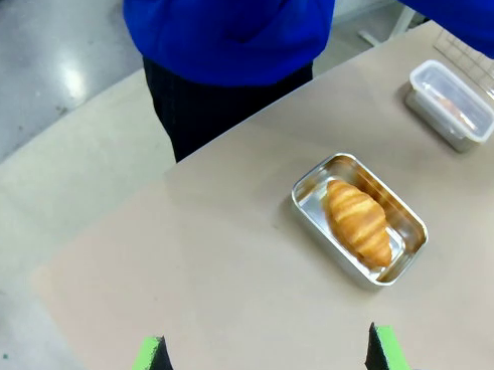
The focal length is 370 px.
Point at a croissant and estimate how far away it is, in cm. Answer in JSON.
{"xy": [355, 217], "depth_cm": 49.3}
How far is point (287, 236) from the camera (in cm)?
51.2
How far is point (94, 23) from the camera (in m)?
1.907
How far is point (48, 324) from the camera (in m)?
1.247
